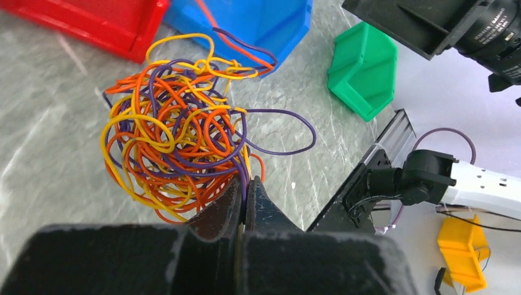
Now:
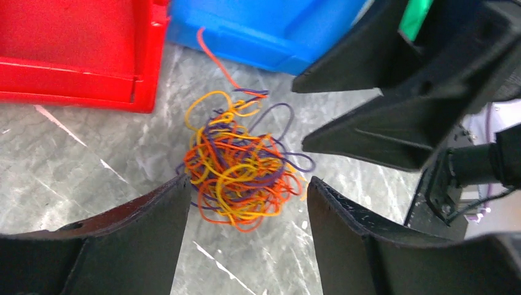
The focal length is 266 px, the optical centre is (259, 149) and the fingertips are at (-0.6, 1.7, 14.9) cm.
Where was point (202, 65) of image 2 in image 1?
[186, 48]
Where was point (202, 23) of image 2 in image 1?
[192, 15]
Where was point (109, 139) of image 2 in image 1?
[105, 76]
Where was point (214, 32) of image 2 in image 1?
[199, 24]
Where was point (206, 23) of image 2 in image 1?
[194, 16]
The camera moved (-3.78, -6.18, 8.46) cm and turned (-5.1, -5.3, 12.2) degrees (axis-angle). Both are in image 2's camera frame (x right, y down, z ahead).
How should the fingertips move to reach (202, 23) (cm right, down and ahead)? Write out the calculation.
Match in image 1: (192, 15)
Lens distortion: small
With the camera's turn undone = (192, 15) rotated by (5.1, 5.3, -12.2) degrees = (185, 3)
Shift in y = 3 - 23 = -20 px
Pixels from centre = 3 - 149 = -146 px
Depth = (focal length * move down - pixels from centre * move ahead) / shift = (266 * (-6.18) - (-146) * 8.46) / (-20) = (-1643.88 - (-1235.16)) / (-20) = -408.72 / (-20) = 20.4 cm
Right of the camera = (x - centre x) * depth / focal length = (202 - 259) * 20.4 / 266 = -4.4 cm
Down from the camera = (y - centre y) * depth / focal length = (23 - 149) * 20.4 / 266 = -9.7 cm
From the fingertips = (right, down, depth) - fingertips = (-4.4, -9.7, 20.4) - (-0.6, 1.7, 14.9) = (-3.8, -11.4, 5.5) cm
Is that point where the fingertips would close? no
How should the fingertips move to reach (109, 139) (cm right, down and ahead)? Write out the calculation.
Match in image 1: (105, 76)
Lens distortion: small
With the camera's turn undone = (105, 76) rotated by (5.1, 5.3, -12.2) degrees = (119, 86)
Shift in y = 86 - 139 = -53 px
Pixels from centre = 86 - 149 = -63 px
Depth = (focal length * move down - pixels from centre * move ahead) / shift = (266 * (-6.18) - (-63) * 8.46) / (-53) = (-1643.88 - (-532.98)) / (-53) = -1110.9 / (-53) = 21.0 cm
Right of the camera = (x - centre x) * depth / focal length = (109 - 259) * 21.0 / 266 = -11.8 cm
Down from the camera = (y - centre y) * depth / focal length = (139 - 149) * 21.0 / 266 = -0.8 cm
From the fingertips = (right, down, depth) - fingertips = (-11.8, -0.8, 21.0) - (-0.6, 1.7, 14.9) = (-11.2, -2.5, 6.1) cm
Is that point where the fingertips would close? no
